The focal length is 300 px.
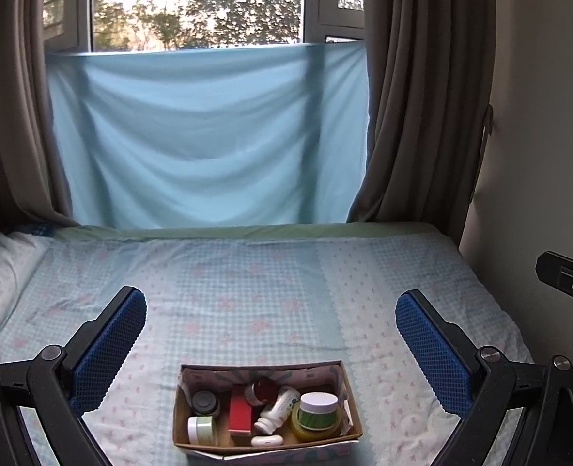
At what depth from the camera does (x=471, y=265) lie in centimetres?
107.1

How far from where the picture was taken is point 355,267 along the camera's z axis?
2.935 feet

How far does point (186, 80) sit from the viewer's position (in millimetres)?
932

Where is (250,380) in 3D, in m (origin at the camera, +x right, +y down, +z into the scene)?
(-0.068, 0.298, 0.544)

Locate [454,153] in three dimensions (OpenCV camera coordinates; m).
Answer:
(0.652, -0.291, 0.990)

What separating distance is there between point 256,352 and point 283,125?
0.80 metres

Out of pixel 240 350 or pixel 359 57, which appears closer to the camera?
pixel 240 350

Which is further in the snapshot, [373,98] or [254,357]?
[373,98]

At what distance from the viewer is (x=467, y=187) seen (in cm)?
100.2

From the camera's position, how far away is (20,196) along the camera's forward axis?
0.79 metres

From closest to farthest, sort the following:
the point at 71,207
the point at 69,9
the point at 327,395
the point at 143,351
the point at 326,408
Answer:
the point at 326,408 → the point at 327,395 → the point at 143,351 → the point at 69,9 → the point at 71,207

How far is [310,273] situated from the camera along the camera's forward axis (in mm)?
872

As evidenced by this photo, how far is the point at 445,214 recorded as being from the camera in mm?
1116

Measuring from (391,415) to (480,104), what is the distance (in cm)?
100.5

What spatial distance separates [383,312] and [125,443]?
2.287 ft

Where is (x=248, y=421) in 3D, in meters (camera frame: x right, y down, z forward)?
(-0.066, 0.357, 0.479)

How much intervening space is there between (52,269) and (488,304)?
4.651ft

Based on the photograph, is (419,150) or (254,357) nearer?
(254,357)

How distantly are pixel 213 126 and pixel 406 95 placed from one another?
697mm

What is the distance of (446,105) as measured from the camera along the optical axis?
88.1 centimetres

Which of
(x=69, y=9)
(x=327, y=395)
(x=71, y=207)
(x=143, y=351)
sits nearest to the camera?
(x=327, y=395)

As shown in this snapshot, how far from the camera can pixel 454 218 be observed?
108.6cm

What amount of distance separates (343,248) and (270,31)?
2.666 feet
